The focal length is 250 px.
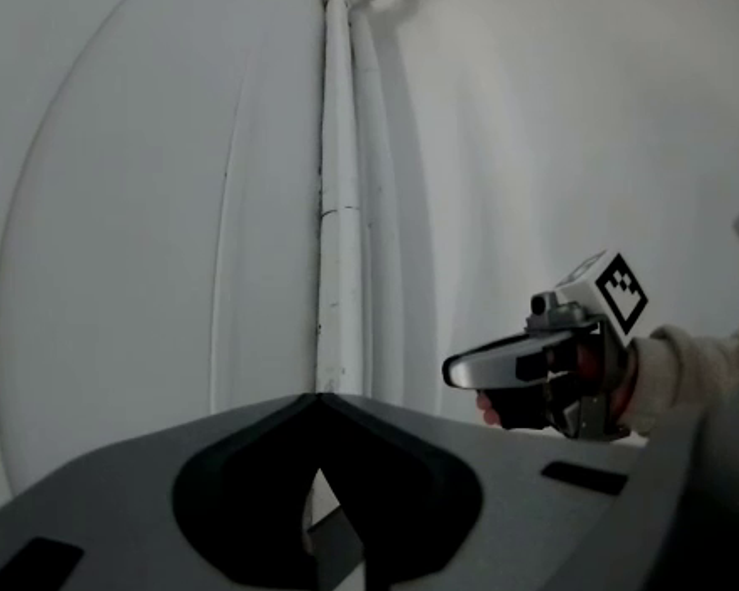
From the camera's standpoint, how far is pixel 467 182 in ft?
2.955

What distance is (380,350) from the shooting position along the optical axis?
65.4 cm

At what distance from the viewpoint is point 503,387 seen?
191 millimetres

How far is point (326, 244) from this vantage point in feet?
1.723

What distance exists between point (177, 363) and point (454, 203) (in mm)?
960

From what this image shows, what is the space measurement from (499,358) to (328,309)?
0.365m

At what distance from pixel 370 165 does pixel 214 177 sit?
52.0cm

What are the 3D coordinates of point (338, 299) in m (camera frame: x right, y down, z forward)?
(-0.060, 0.009, 0.490)

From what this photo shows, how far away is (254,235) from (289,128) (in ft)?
0.931

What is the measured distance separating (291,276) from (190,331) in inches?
8.76

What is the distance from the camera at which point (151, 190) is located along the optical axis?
0.237m

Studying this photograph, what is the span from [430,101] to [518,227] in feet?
2.197

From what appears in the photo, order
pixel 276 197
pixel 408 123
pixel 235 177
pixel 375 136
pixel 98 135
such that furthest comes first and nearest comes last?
pixel 408 123 > pixel 375 136 > pixel 276 197 > pixel 235 177 > pixel 98 135

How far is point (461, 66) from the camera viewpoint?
92.0 cm

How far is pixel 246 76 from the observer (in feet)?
1.182

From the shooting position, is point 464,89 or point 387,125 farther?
point 464,89

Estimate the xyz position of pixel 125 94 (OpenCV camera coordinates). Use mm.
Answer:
(-314, -273, 179)

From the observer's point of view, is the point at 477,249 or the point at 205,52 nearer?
the point at 205,52

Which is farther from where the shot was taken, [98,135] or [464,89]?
[464,89]

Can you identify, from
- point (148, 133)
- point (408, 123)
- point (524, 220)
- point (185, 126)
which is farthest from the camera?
point (408, 123)

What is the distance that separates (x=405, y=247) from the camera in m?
0.956

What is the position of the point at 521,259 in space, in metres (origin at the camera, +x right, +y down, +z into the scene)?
(0.521, -0.115, 0.829)

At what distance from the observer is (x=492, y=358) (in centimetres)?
19.3
